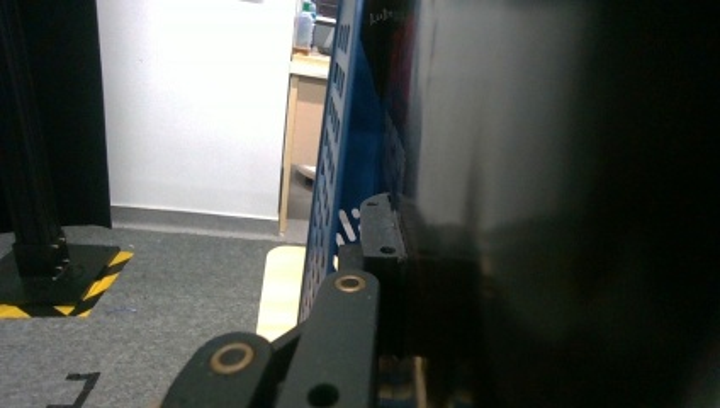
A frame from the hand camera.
- Length of the straight line joining the point at [28, 101] and the point at [372, 89]?
a. 194cm
b. 119cm
- b
- From the camera's viewpoint, is the point at [223, 240] closer in than the point at [11, 67]?
a. Yes
b. No
- b
- depth from camera for the point at [121, 167]
a. 542cm
b. 137cm
c. 273cm
d. 1077cm
- b
- hey which is further back, the point at [28, 101] or the point at [372, 89]
a. the point at [372, 89]
b. the point at [28, 101]
- b
- depth from camera for the point at [247, 41]
a. 126cm
b. 237cm
- a
- Does the gap between the lens and the point at [90, 289] exceed 60cm?
a. No
b. Yes
- b
- How far is the point at [90, 289] from the point at [247, 41]?
a. 94cm
b. 174cm
- a
- How far does the point at [121, 167] sit from the point at [223, 240]?
a. 87cm
b. 46cm
- b
